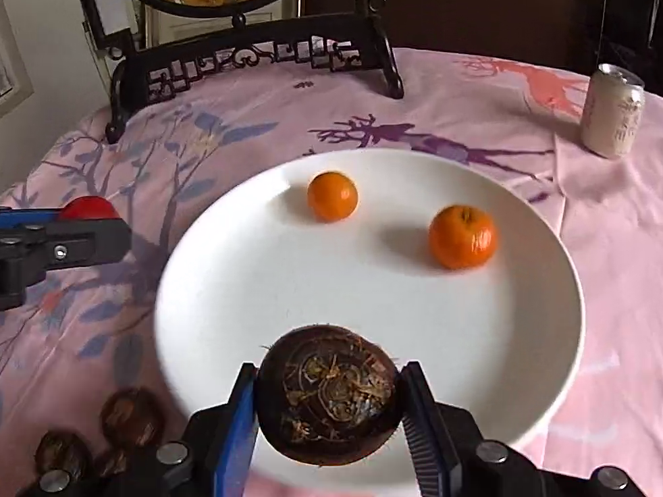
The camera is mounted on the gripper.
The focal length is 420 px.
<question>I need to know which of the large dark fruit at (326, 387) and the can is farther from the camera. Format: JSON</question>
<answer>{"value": "can"}</answer>
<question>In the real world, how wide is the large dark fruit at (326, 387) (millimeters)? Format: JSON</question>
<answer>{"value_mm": 37}</answer>
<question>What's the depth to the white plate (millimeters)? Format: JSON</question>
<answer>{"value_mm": 231}</answer>
